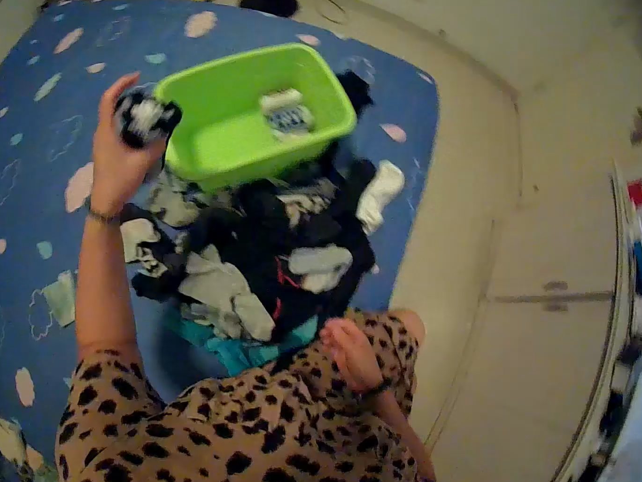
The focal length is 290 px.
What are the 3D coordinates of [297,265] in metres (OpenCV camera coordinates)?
(-0.041, 0.044, 0.520)

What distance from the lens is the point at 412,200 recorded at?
695 mm

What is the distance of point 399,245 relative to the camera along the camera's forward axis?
0.665 m

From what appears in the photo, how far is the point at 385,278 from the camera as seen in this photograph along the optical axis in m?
0.645

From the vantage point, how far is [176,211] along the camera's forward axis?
22.19 inches

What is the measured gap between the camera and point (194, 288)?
48.1 cm

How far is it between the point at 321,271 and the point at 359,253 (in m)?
0.120

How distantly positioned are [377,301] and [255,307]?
0.954 ft

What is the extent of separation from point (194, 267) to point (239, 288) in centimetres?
8.9

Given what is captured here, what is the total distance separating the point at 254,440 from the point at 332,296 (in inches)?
13.72

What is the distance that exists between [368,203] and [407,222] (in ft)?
0.439

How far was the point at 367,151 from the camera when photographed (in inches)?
26.68

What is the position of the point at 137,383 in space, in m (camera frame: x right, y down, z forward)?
(-0.203, 0.165, 0.251)

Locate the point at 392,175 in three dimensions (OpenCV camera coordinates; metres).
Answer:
(0.167, -0.148, 0.640)

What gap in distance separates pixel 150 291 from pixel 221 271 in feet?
0.632

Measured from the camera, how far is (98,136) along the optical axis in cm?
22.1

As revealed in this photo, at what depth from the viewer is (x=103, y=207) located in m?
0.241

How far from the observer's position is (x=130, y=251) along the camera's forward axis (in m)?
0.513
